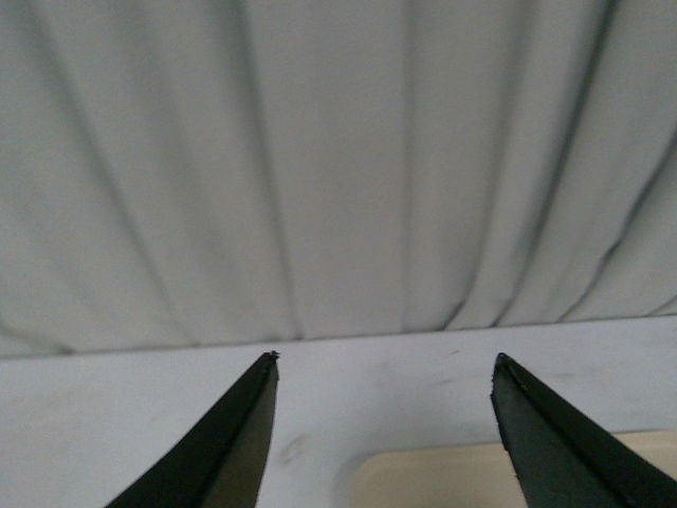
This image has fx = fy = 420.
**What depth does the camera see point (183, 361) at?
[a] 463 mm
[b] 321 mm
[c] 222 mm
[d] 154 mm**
[a] 463 mm

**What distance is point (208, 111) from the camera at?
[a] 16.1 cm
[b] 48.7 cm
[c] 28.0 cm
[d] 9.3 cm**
[c] 28.0 cm

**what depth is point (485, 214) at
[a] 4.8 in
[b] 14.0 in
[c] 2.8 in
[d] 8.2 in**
[b] 14.0 in

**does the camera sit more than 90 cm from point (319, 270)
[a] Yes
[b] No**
[b] No

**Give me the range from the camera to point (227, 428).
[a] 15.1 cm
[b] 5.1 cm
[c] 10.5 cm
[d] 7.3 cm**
[d] 7.3 cm

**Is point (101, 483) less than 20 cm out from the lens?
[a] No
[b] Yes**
[a] No

